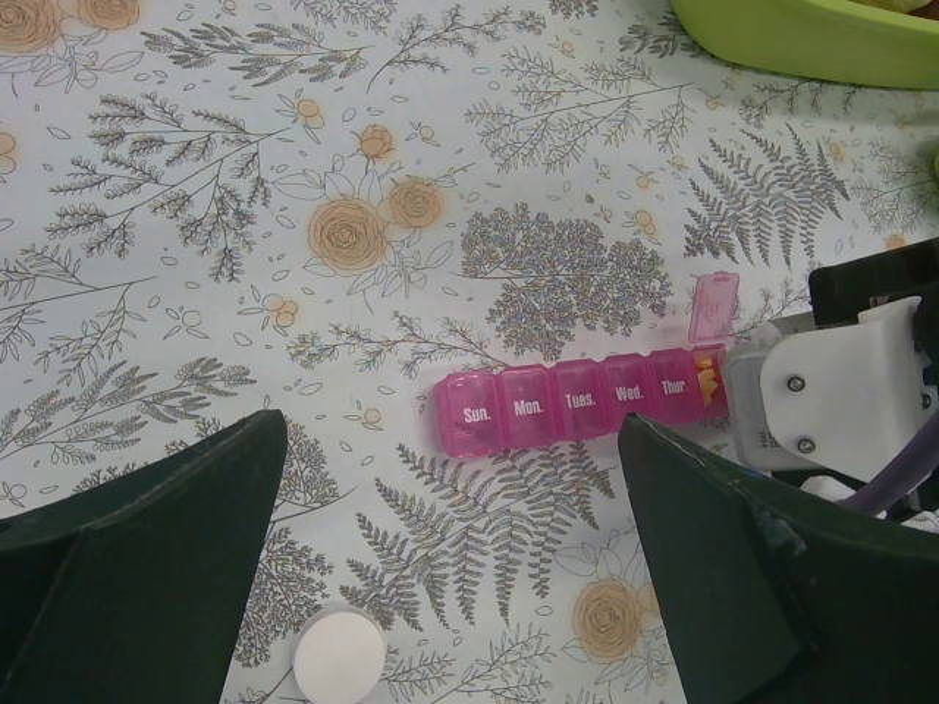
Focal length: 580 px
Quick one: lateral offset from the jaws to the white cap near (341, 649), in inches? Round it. 2 inches left or so.
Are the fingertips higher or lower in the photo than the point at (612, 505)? The fingertips are higher in the photo.
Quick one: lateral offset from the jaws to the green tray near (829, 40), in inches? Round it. 9 inches right or so.
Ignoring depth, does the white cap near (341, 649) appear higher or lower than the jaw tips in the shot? In the shot, the white cap near (341, 649) appears lower than the jaw tips.
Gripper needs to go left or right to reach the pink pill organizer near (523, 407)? For the pink pill organizer near (523, 407), it's right.
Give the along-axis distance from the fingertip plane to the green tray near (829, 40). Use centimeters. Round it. Approximately 29 centimeters.
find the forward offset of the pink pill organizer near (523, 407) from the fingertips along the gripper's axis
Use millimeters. About 77 millimeters, forward only.
